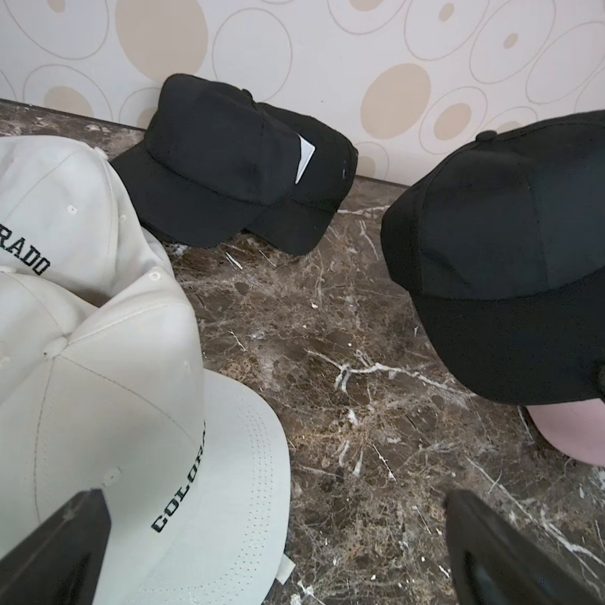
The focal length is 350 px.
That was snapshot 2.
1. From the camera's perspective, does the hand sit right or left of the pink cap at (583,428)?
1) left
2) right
1)
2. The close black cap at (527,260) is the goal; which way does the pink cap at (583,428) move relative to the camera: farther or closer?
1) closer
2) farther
1)
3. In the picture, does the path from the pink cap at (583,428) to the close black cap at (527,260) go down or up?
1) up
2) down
1)
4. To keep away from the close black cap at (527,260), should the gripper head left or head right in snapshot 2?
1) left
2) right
1)
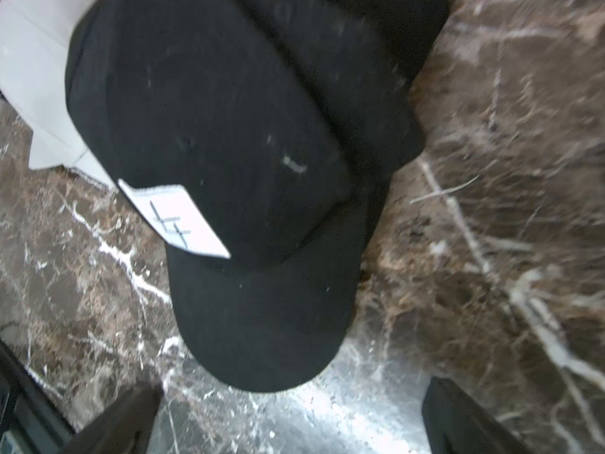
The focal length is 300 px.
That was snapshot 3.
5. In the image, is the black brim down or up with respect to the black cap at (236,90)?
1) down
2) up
1)
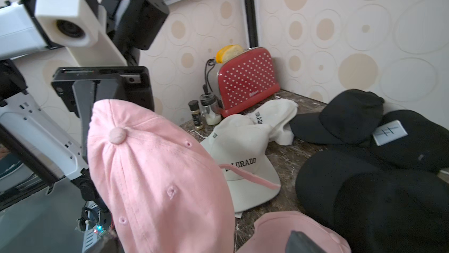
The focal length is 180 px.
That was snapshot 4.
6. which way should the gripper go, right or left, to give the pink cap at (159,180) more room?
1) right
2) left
1)
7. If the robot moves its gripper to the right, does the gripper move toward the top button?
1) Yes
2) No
2)
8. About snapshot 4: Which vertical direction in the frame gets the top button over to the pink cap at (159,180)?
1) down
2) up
1)
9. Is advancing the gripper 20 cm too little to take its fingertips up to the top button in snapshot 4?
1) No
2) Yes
1)
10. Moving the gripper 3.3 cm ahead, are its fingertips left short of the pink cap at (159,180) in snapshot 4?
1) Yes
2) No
1)
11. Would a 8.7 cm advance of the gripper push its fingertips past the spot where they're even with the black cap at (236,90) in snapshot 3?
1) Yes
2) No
1)
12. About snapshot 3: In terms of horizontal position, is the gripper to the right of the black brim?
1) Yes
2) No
1)
